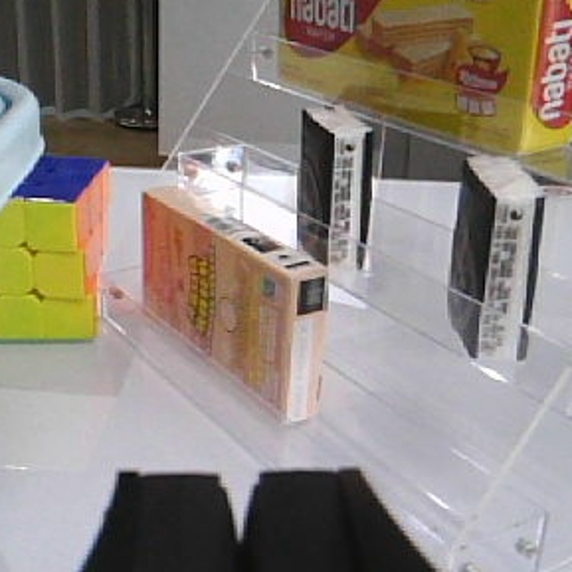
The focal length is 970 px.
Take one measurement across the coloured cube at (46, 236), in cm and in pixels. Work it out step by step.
Real span ≈ 11.6 cm
Edges: (41, 340), (51, 156)
Span in pixels = √((51 − 41)² + (340 − 156)²) = 184 px
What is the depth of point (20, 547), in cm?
41.1
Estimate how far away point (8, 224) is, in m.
0.548
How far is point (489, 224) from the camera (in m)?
0.391
